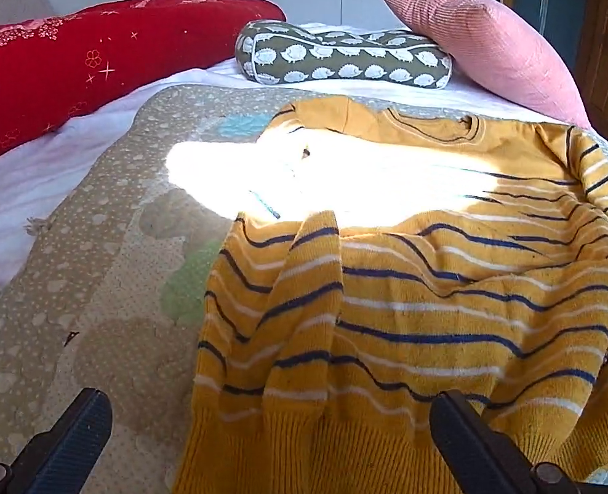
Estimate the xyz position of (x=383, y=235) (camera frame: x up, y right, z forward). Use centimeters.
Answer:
(0.9, 5.8, 27.2)

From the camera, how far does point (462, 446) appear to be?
0.265 feet

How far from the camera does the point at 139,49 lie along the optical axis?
573mm

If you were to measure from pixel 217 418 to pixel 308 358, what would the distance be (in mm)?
52

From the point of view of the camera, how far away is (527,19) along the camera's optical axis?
2227 millimetres

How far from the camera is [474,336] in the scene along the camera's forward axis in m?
0.199

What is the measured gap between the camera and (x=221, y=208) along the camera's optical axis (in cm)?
34.0

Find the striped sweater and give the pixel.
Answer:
(445,322)

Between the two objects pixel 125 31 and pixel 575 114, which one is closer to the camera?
pixel 125 31

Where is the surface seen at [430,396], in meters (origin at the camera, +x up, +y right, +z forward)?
(-0.077, 0.068, 0.181)

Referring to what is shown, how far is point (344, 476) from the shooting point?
0.145 m

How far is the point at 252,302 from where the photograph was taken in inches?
9.45

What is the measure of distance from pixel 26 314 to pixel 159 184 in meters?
0.193

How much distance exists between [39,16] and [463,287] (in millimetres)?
1930

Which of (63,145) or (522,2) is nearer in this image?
(63,145)

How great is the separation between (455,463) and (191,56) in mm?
806

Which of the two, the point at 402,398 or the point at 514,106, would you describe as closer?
the point at 402,398

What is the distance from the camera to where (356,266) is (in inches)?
9.77
